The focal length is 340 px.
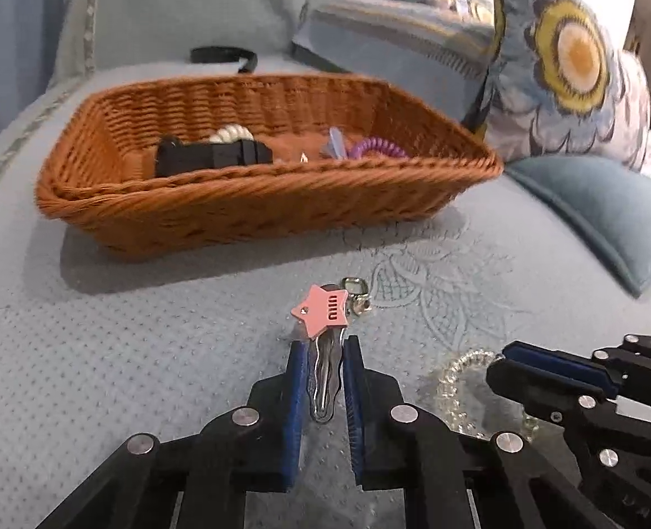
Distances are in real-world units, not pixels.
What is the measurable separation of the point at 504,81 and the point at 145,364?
50.2 centimetres

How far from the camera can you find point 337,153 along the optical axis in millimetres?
246

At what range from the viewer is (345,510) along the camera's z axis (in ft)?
0.335

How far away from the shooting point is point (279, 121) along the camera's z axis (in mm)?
297

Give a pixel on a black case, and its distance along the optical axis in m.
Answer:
[210,157], 0.148 m

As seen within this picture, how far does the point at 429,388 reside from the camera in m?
0.146

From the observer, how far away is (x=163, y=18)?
0.707 metres

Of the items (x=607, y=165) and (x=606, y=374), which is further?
(x=607, y=165)

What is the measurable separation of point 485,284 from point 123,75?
2.730 feet

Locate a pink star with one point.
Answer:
(321,312)

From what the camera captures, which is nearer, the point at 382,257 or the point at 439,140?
the point at 382,257

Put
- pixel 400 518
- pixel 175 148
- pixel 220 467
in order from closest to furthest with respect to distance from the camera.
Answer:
pixel 220 467 < pixel 400 518 < pixel 175 148

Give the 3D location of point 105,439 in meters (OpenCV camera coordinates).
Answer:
(-0.088, 0.070, 0.103)

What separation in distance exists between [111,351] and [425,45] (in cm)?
64.5

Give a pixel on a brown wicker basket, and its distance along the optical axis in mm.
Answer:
(271, 210), 175 mm

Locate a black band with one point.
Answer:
(221,55)

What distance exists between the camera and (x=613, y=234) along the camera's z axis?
1.004 ft

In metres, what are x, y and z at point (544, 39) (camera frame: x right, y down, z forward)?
(0.292, -0.301, 0.310)

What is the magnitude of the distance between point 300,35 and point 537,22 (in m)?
0.768

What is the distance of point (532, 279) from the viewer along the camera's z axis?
0.746 feet

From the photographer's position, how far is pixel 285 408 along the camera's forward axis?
8.5 centimetres
